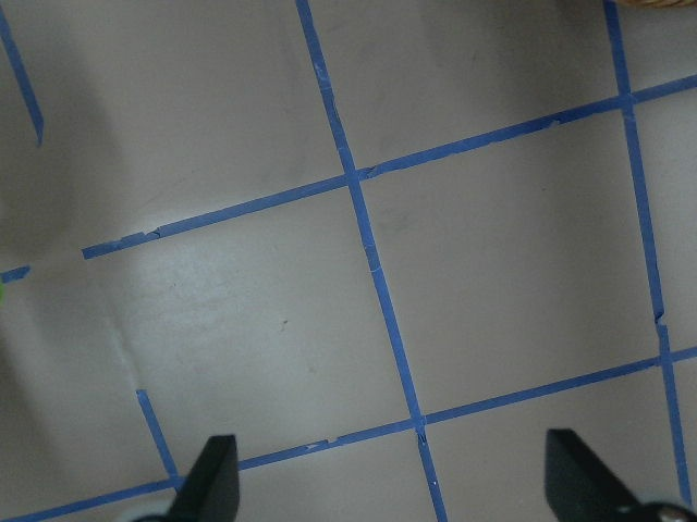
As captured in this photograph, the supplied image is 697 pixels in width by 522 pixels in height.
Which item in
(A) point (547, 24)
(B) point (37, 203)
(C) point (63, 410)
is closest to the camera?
(A) point (547, 24)

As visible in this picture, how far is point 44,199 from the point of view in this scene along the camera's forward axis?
44.1 centimetres

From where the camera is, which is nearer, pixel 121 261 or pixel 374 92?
pixel 374 92

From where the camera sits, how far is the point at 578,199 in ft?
1.430

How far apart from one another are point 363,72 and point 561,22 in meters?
0.164

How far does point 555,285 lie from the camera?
452mm

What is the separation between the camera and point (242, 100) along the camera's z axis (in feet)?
1.383

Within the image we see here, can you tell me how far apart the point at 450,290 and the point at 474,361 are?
72 mm

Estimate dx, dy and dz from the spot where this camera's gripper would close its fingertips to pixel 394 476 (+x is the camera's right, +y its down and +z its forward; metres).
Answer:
(0.031, 0.153, 0.335)

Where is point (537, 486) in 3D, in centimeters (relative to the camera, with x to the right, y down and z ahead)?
(18.3, 22.2, 49.6)

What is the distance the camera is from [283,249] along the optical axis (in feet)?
1.469

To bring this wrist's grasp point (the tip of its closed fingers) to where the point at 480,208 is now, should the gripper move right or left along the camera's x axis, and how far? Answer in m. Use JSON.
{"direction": "right", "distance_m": 0.101}

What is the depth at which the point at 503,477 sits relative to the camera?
0.494 meters

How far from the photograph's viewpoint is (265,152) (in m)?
0.430

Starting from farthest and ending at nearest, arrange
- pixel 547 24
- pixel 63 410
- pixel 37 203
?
1. pixel 63 410
2. pixel 37 203
3. pixel 547 24

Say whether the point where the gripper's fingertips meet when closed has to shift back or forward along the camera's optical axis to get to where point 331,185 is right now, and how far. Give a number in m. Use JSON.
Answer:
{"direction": "forward", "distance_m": 0.275}

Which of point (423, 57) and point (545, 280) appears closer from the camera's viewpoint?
point (423, 57)

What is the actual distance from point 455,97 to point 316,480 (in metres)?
0.379

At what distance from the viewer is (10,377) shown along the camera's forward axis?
0.477 metres

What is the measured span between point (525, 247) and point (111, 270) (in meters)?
0.368

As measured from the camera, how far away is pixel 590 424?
1.577 ft

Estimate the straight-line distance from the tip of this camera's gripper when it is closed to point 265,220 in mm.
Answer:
310

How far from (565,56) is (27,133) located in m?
0.454

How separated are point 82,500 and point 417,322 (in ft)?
1.247

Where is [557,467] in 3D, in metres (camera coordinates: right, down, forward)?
(0.056, 0.056, 0.137)

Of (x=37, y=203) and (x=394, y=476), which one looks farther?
(x=394, y=476)

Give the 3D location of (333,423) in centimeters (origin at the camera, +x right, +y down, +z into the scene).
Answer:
(-1.6, 15.5, 48.3)
